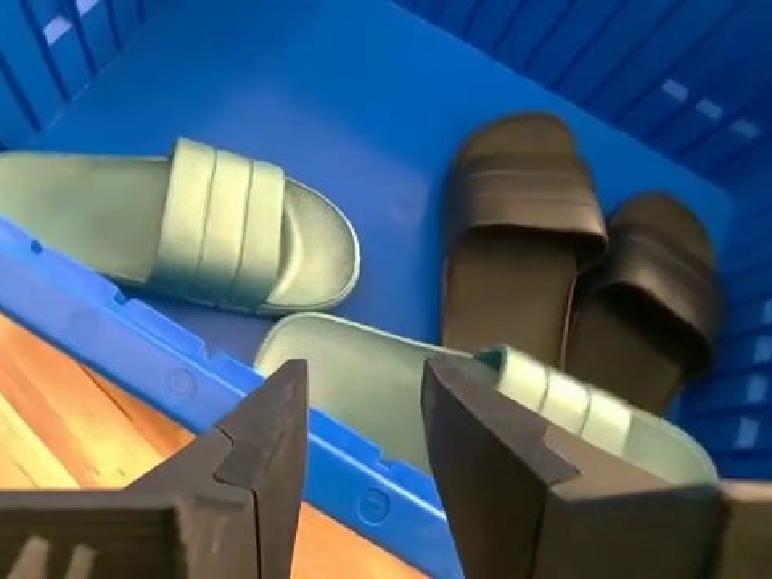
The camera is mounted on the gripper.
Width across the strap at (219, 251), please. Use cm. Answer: Roughly 7.2cm
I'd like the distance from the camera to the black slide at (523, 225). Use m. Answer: Roughly 0.349m
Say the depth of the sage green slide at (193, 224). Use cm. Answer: Roughly 31.5cm
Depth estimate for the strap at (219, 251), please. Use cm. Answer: Roughly 31.8cm
